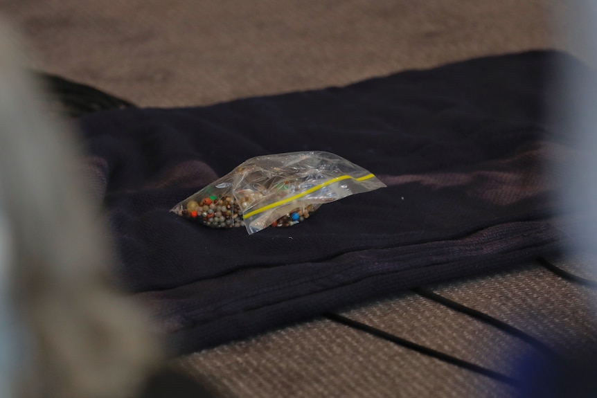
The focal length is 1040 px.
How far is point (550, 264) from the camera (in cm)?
66.7
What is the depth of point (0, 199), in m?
0.41
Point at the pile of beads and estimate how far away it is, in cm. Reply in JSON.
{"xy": [233, 212], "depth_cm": 69.5}
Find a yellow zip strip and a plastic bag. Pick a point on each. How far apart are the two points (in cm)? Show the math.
Yellow zip strip: pixel (305, 193), depth ≈ 70.2 cm
Plastic bag: pixel (276, 191), depth ≈ 69.9 cm
Gap across the image ≈ 1.9 cm
Depth gap = 70.2 - 69.9 = 0.3 cm
Distance = sqrt(gap across the image^2 + depth gap^2) = sqrt(1.9^2 + 0.3^2) = 1.9 cm
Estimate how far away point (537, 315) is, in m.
0.62
